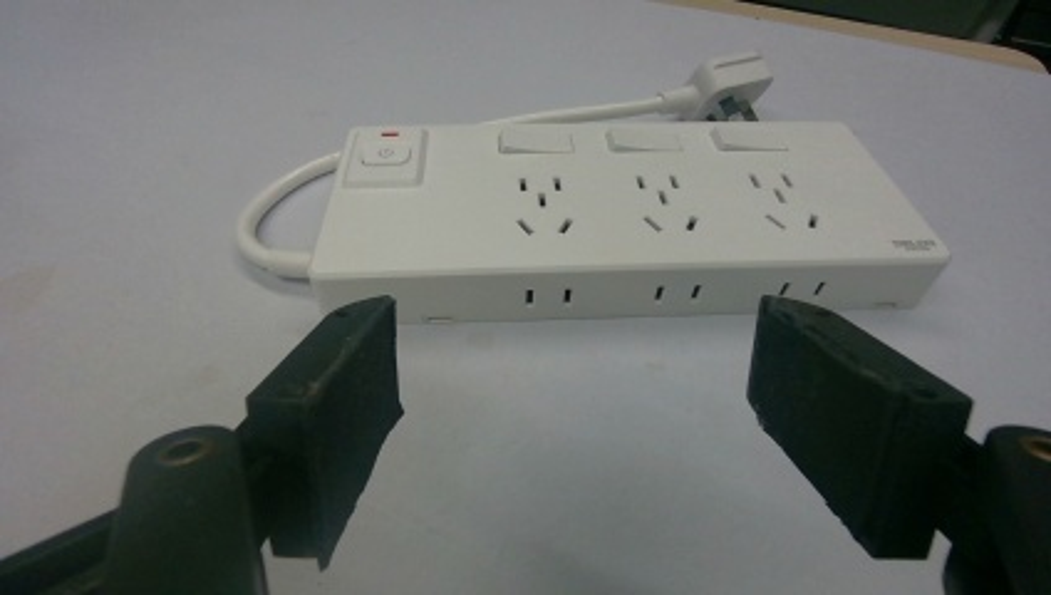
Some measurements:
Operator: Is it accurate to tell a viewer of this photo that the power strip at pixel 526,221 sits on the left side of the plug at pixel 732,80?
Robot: yes
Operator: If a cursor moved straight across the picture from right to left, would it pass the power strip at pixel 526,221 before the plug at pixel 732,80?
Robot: no
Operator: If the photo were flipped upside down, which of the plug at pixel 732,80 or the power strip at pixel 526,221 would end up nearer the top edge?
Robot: the power strip
